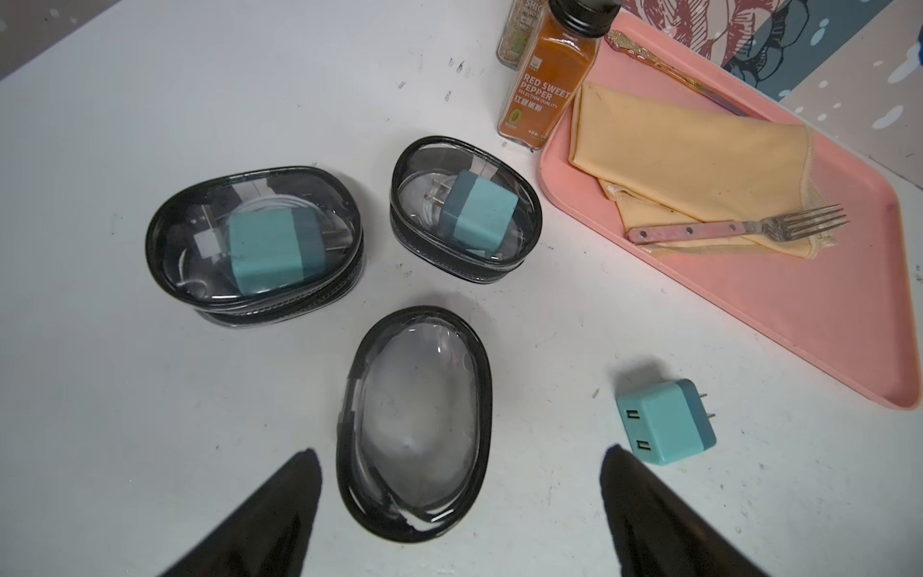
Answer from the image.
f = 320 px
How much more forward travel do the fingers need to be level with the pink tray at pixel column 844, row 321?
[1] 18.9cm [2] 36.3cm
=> 1
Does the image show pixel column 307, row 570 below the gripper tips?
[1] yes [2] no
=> 1
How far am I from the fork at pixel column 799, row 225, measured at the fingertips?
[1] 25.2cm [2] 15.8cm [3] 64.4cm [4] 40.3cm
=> 4
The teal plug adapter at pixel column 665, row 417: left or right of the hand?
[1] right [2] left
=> 1
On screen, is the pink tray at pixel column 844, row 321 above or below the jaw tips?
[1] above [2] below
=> 1
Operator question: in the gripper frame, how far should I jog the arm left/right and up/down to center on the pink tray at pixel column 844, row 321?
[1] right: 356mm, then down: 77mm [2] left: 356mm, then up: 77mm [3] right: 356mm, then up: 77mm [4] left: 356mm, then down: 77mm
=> 1
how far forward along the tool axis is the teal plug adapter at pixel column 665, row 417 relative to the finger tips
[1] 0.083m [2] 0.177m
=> 1
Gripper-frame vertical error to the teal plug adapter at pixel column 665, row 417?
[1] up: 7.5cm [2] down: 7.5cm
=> 2
